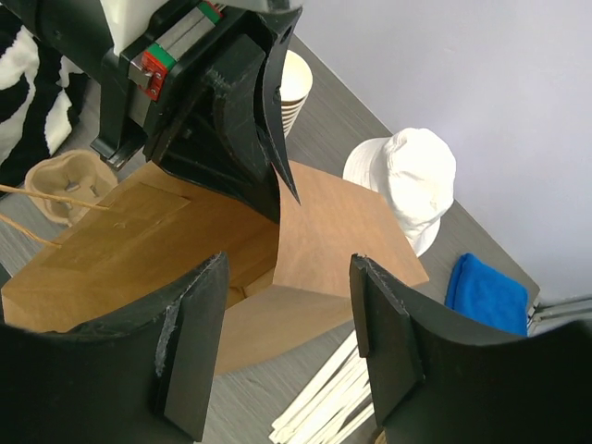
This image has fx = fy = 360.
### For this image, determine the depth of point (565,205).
about 62.4 cm

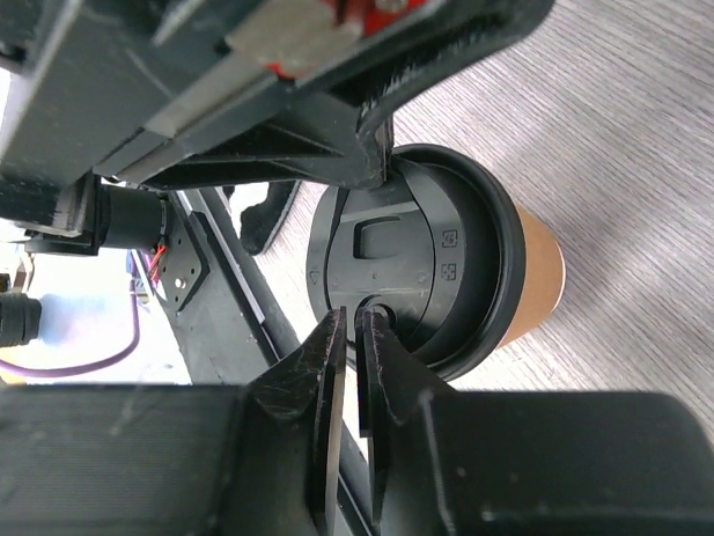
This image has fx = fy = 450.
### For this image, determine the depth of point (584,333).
about 21.0 cm

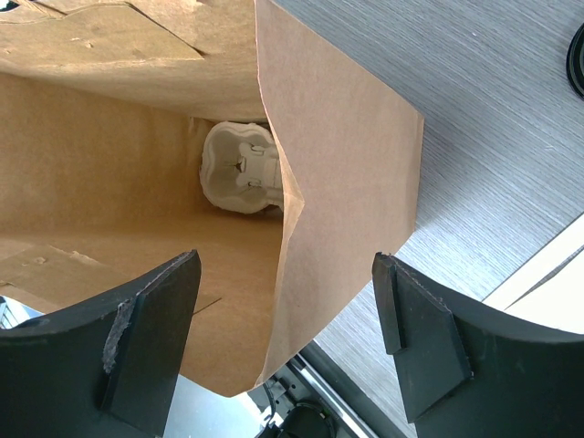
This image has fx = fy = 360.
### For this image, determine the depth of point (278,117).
about 10.9 cm

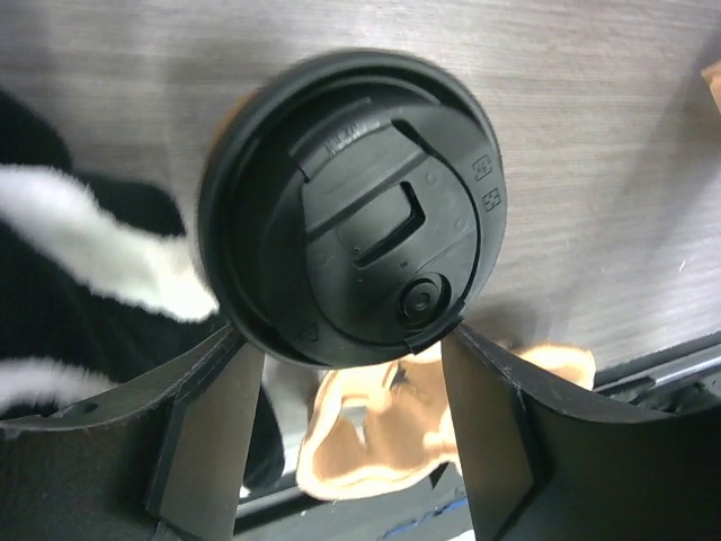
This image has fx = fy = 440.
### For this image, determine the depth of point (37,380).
about 10.9 cm

